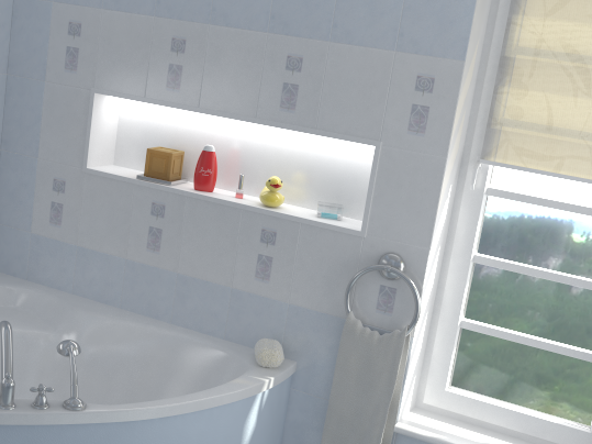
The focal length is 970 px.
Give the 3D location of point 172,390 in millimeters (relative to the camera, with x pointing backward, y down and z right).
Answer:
(-3841, 671, -490)

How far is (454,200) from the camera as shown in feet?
12.0

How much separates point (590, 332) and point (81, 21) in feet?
7.66

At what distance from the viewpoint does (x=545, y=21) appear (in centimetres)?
343

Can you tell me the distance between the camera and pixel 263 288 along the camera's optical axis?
380 centimetres

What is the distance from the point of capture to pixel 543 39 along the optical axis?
136 inches

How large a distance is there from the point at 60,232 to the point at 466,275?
5.68ft

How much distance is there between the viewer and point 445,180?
11.5 feet

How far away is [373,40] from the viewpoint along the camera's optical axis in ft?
11.5

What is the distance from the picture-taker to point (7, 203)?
14.0ft

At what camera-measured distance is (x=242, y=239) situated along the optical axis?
3.81 meters

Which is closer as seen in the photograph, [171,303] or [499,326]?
[499,326]

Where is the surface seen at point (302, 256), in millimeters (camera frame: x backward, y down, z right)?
(-3717, 132, 24)

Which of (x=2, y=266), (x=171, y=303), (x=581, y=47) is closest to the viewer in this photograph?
(x=581, y=47)

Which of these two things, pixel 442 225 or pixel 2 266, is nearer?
pixel 442 225

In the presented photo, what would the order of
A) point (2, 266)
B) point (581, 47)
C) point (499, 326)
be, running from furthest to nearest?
point (2, 266)
point (499, 326)
point (581, 47)

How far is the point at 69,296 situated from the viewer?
415 centimetres

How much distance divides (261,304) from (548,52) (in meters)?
1.41

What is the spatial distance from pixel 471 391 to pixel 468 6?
142 centimetres

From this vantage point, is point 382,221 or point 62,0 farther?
point 62,0

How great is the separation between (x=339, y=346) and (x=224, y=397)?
0.52 metres

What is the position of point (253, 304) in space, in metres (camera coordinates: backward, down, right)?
(-3.83, 0.33, -0.17)

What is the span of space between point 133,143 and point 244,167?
546 millimetres
